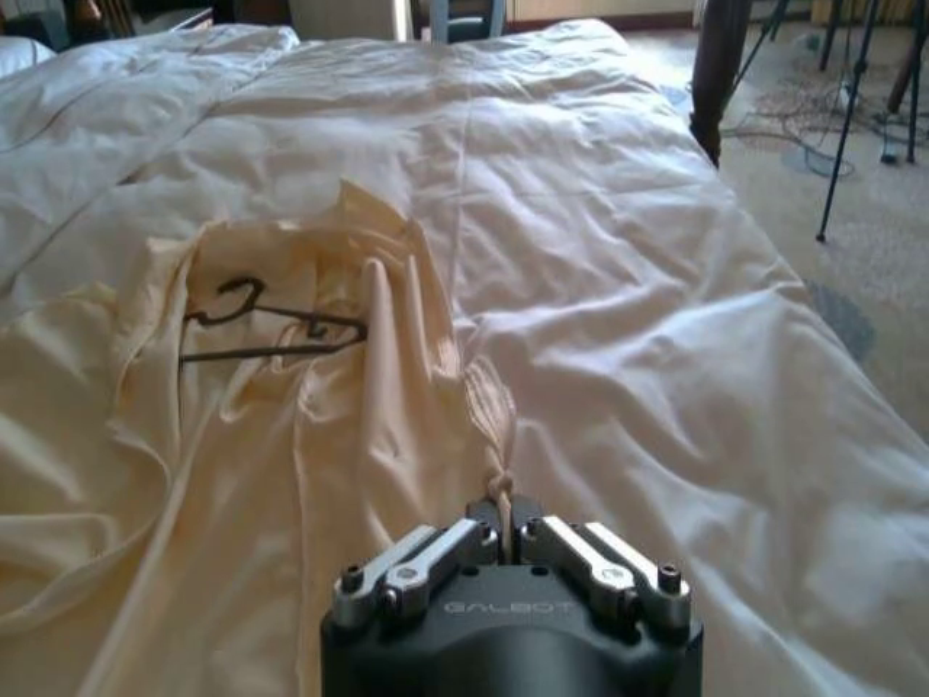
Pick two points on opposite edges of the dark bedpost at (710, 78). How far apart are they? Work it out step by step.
True size ≈ 8.4 cm
Edges: (693, 75), (731, 83)
Size in the image = √((731 − 693)² + (83 − 75)²) = 39 px
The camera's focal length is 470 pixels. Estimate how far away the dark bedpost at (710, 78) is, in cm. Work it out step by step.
Depth = focal length × true size / size in the image = 470 × 8.4 / 39 = 101.2 cm
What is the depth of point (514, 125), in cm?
87.7
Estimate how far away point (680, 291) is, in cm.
53.5
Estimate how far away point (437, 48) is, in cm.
138.4
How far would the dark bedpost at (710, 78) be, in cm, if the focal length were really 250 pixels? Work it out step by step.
Depth = focal length × true size / size in the image = 250 × 8.4 / 39 = 53.8 cm
